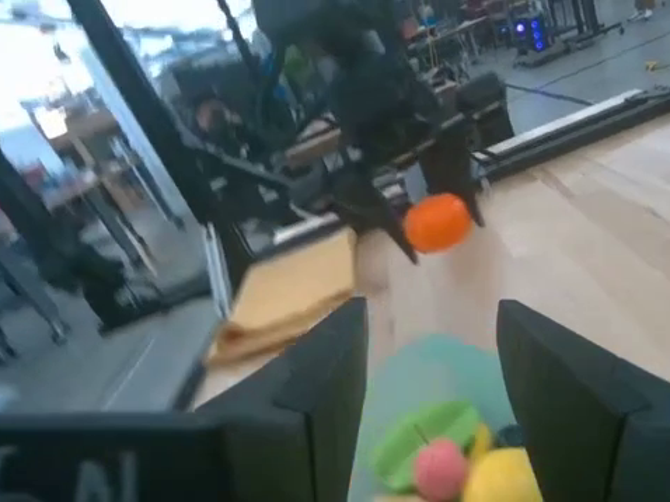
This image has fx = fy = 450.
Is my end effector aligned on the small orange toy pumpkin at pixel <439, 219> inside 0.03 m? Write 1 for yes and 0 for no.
0
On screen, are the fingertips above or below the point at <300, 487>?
above
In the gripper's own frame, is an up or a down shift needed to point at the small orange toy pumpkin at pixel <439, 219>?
down
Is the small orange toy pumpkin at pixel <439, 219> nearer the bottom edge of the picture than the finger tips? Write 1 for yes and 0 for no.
0
